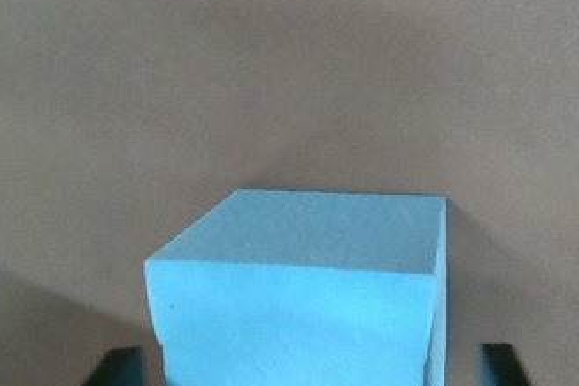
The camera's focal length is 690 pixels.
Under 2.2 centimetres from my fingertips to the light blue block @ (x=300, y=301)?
No.

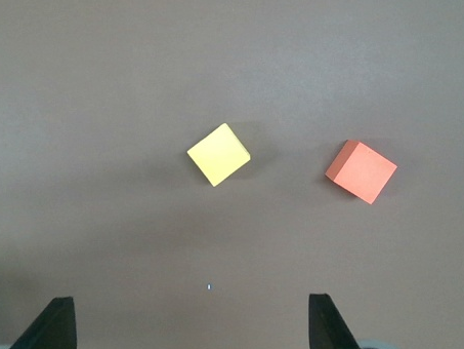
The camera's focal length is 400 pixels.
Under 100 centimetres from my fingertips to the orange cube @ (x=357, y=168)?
Yes.

